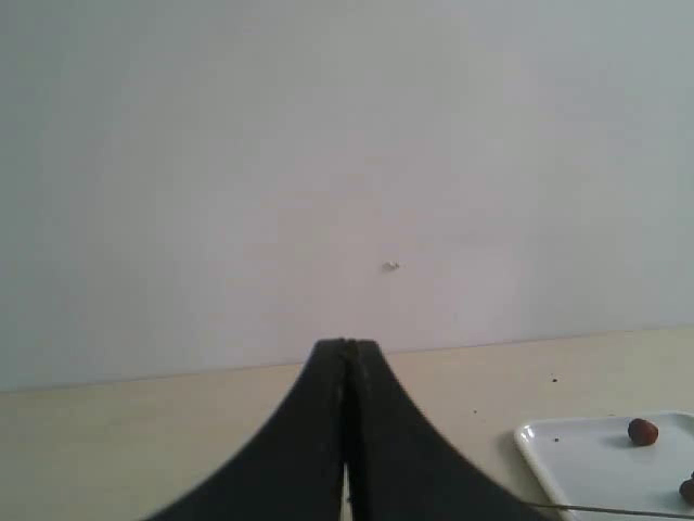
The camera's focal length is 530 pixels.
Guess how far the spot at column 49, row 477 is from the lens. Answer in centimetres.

48.9 cm

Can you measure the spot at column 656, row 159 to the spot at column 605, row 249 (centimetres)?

12.9 cm

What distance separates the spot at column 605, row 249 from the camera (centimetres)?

71.0 cm

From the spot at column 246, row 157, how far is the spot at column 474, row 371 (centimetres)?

37.8 cm

